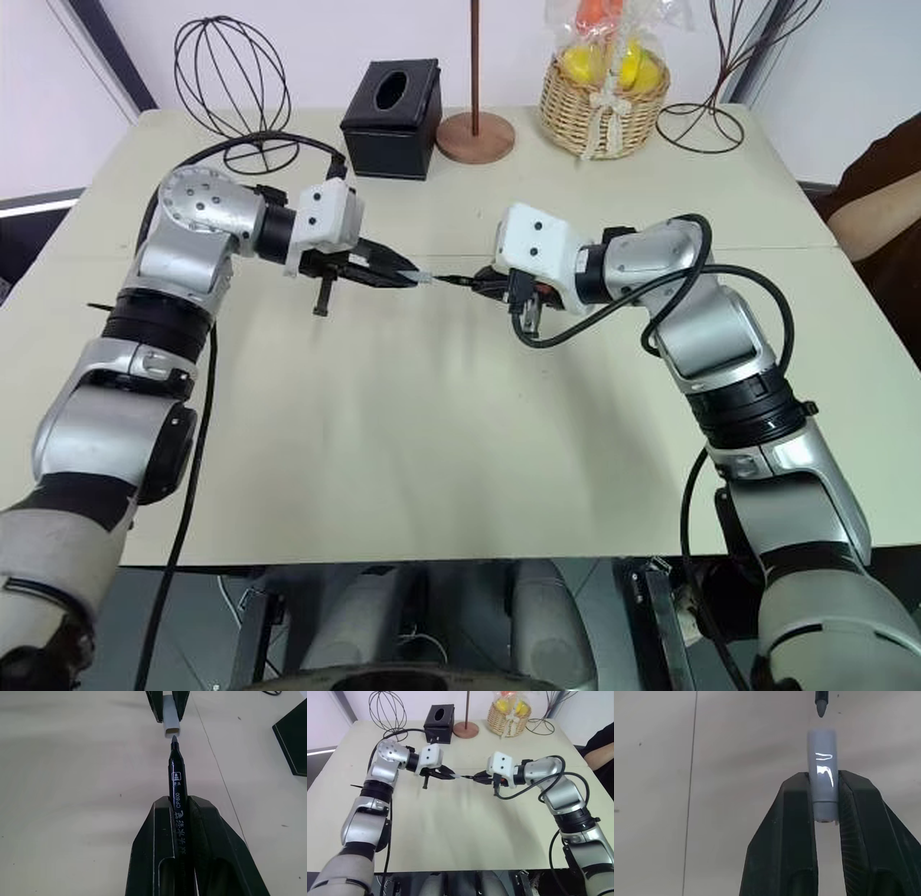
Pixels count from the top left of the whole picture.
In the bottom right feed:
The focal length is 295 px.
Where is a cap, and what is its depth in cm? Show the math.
Location: (822, 774)
Edge pixels: (821, 728), (825, 821)
Apparent span = √((825 − 821)² + (821 − 728)²) = 93 px
Physical span ≈ 3.1 cm
Distance = focal length × physical span / apparent span = 295 × 3.1 / 93 = 9.8 cm
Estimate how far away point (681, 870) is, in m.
0.218
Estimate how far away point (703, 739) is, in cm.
27.1
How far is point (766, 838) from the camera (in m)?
0.068
